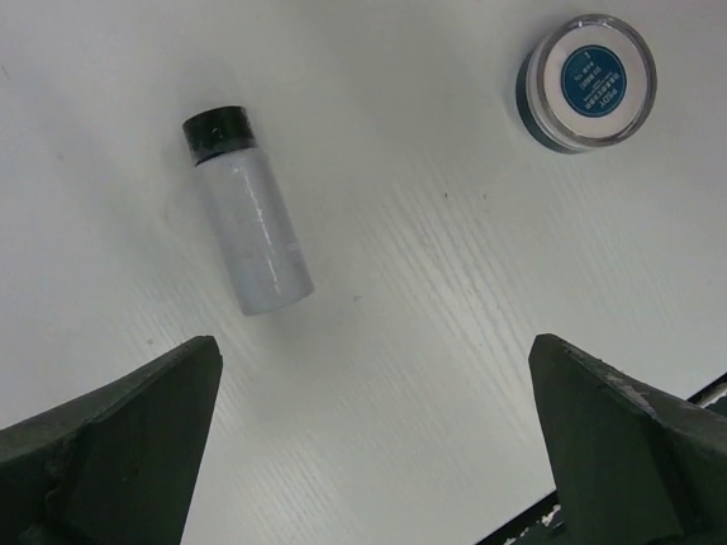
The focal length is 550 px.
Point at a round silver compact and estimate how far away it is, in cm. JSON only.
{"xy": [587, 75], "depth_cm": 26.5}
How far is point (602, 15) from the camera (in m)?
0.264
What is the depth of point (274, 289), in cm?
24.3
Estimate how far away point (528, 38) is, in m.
0.284
